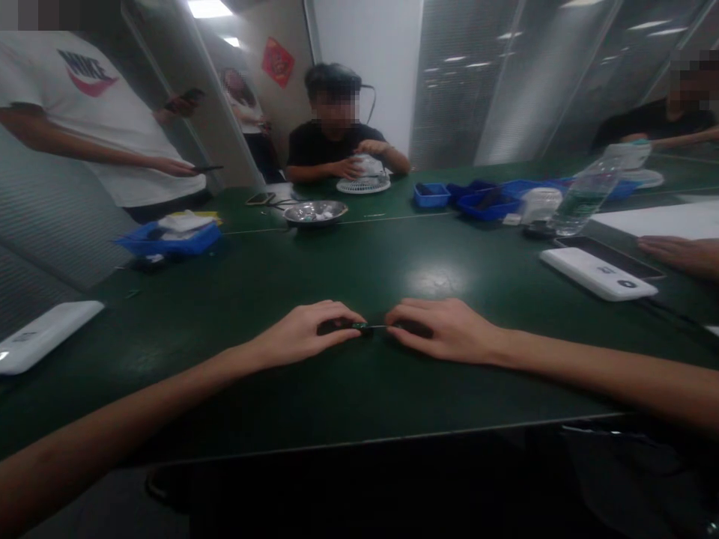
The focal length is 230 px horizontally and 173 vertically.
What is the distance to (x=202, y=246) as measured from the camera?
59.3 cm

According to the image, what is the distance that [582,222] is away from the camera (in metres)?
0.531

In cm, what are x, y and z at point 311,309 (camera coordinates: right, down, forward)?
(-6.2, 6.9, 30.6)

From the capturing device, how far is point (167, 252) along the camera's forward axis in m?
0.584

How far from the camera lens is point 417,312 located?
0.949 feet

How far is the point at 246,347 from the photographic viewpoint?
274 mm

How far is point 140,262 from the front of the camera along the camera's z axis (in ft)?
1.867

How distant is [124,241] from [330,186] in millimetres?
714

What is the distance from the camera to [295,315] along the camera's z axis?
0.967 feet

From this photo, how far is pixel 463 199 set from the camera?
26.92 inches

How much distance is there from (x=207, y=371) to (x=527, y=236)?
2.271ft

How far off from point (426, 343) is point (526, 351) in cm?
10.3

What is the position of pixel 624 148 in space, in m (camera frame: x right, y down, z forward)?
(0.498, -0.303, 0.429)

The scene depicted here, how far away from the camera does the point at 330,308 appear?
12.52 inches

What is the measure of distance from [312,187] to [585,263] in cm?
93.4

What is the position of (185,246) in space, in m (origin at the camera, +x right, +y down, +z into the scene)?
(-0.448, -0.080, 0.585)
